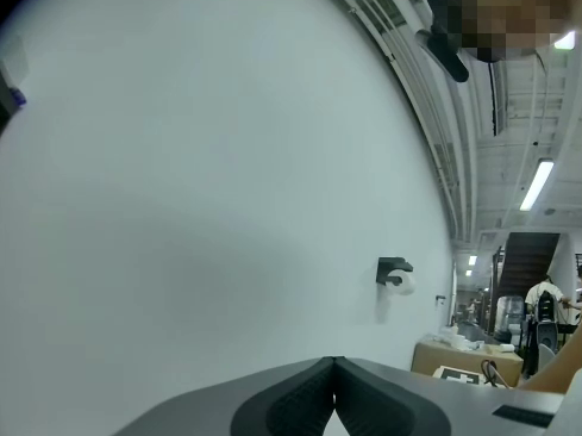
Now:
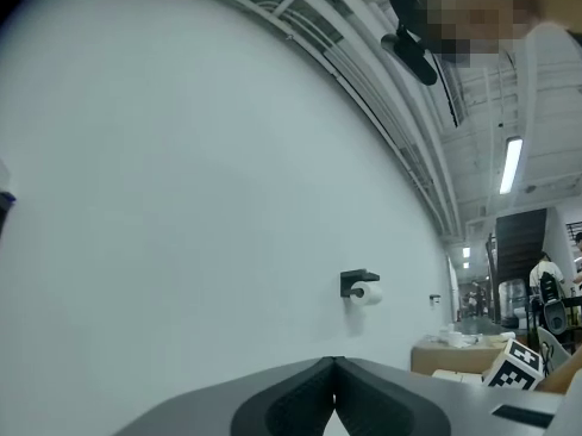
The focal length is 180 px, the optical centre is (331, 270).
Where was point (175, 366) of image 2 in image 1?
[213, 342]
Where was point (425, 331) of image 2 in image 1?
[427, 330]
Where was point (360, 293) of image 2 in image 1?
[397, 281]
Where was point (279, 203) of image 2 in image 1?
[338, 173]
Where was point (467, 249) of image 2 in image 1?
[473, 257]
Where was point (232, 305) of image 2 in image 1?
[285, 275]
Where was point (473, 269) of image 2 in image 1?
[474, 278]
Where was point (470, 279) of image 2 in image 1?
[470, 287]
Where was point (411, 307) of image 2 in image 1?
[422, 304]
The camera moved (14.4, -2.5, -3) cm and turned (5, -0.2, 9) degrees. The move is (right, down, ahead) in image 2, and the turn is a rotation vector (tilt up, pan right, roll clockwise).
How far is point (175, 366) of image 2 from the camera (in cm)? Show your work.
Match in image 1: (213, 342)
Lens distortion: too large to triangulate
Depth ~ 26.8 cm
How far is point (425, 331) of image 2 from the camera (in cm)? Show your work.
Match in image 1: (427, 330)
Lens distortion: too large to triangulate
Depth ~ 165.3 cm
